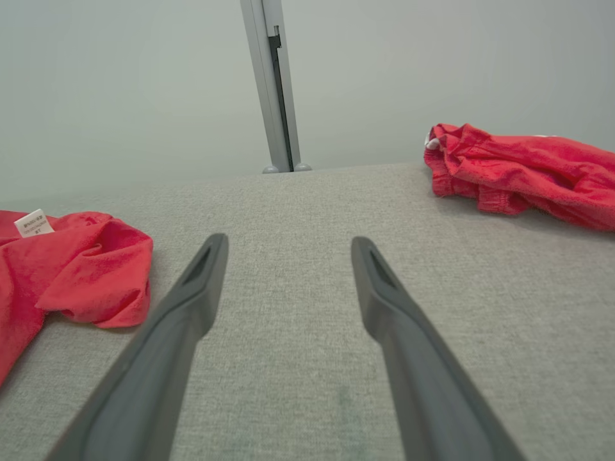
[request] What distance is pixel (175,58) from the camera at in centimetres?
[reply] 56.9
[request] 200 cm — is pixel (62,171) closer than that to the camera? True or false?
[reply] True.
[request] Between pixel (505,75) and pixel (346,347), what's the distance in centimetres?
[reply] 60.2
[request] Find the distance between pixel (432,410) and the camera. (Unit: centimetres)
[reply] 6.0
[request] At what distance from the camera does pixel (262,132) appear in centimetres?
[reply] 63.9
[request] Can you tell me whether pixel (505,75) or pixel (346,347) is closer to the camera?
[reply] pixel (346,347)
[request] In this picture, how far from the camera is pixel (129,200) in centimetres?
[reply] 36.6
